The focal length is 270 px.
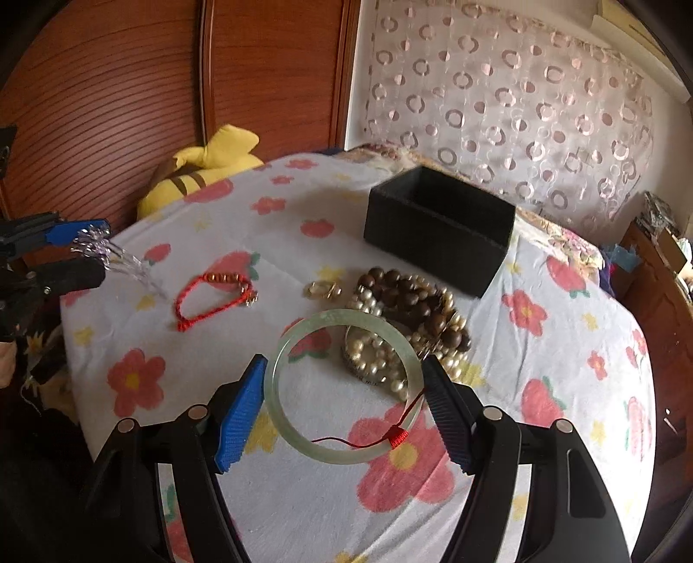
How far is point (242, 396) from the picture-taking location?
3.31 inches

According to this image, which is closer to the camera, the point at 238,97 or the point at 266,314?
the point at 266,314

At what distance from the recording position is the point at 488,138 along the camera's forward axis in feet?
4.89

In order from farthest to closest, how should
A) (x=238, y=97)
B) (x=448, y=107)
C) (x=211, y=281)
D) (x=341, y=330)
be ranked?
1. (x=448, y=107)
2. (x=238, y=97)
3. (x=211, y=281)
4. (x=341, y=330)

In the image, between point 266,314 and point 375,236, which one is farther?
point 375,236

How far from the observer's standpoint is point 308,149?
1118 millimetres

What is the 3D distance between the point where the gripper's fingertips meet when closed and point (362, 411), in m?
0.04

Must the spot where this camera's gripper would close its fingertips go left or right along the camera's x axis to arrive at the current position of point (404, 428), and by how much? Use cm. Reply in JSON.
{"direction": "right", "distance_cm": 2.5}

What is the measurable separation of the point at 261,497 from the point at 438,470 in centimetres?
9.8

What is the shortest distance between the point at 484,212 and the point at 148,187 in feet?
2.24

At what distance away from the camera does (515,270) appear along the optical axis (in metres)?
0.26

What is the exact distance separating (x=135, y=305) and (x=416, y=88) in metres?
2.19

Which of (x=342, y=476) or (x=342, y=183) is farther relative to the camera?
(x=342, y=183)

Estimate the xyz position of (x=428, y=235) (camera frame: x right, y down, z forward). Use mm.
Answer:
(69, -47, 211)

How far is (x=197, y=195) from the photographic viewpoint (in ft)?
1.04

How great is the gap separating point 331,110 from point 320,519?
1.41m

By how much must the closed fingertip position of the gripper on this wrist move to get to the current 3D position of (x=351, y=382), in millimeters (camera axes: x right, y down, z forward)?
(3, 19, 29)

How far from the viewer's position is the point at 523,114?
4.004 feet

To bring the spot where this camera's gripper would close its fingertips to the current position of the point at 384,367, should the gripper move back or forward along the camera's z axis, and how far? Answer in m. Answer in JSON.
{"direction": "forward", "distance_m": 0.030}

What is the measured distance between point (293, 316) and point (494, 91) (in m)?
2.06

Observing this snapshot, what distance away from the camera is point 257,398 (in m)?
0.10

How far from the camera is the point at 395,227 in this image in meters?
0.23

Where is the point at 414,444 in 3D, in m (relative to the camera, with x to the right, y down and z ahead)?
(0.040, 0.088, 0.132)

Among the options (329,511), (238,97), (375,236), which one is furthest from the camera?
(238,97)

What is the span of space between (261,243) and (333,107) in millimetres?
1202

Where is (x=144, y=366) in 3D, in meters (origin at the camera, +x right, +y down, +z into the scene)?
(-0.142, 0.053, 0.144)

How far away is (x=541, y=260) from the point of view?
0.28 m
